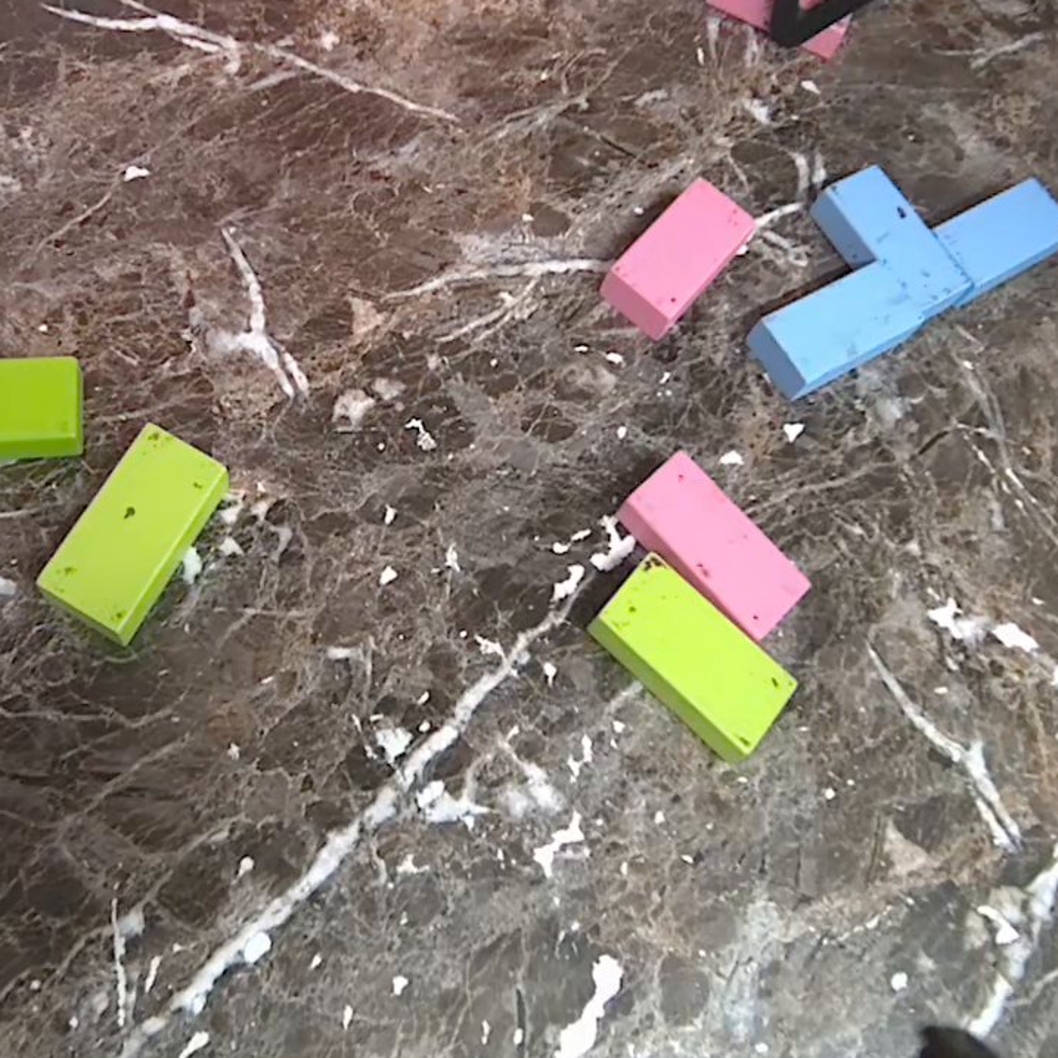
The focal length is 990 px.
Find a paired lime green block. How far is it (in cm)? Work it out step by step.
Position in the image: (664, 630)
Opposite edges: (619, 589), (768, 728)
Span in pixels = sqrt((768 - 619)**2 + (728 - 589)**2) = 204 px
Actual span ~ 6.0 cm
Distance = focal length * actual span / span in pixels = 990 * 6.0 / 204 = 29.1 cm
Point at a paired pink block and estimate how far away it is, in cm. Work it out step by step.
Position in the image: (683, 520)
Opposite edges: (645, 481), (782, 618)
Span in pixels = sqrt((782 - 645)**2 + (618 - 481)**2) = 194 px
Actual span ~ 6.1 cm
Distance = focal length * actual span / span in pixels = 990 * 6.1 / 194 = 31.1 cm
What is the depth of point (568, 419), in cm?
35.8
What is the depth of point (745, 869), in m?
0.306
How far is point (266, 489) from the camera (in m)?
0.334
